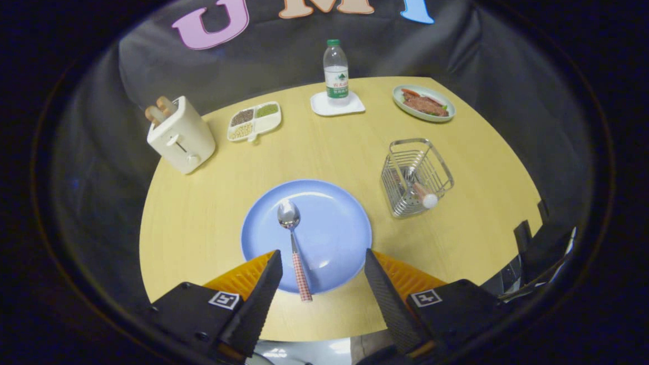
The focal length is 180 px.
Determine whether the spoon at x=293, y=242 is positioned farther from the camera than the surface at x=308, y=119. True or false?
false
Who's farther from the camera here, the surface at x=418, y=60 or the surface at x=229, y=217? Tell me briefly.
The surface at x=418, y=60.
Depth comparison between the surface at x=349, y=90 and the toaster at x=181, y=134: which is farther? Tell me briefly.
The surface at x=349, y=90 is deeper.
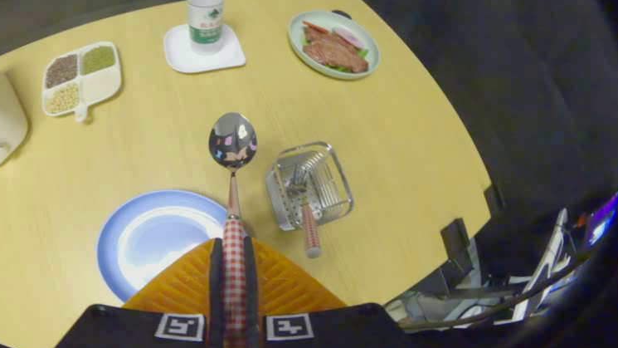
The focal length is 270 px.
Determine whether the blue plate at x=141, y=237 is positioned farther from the camera than the surface at x=225, y=78. True or false?
false
Who's farther from the camera here, the surface at x=133, y=17 or the shiny metal spoon at x=233, y=149? Tell me briefly.
The surface at x=133, y=17.
Depth comparison between the surface at x=172, y=188 and the surface at x=190, y=274: which is farther? Tell me briefly.
The surface at x=172, y=188 is deeper.
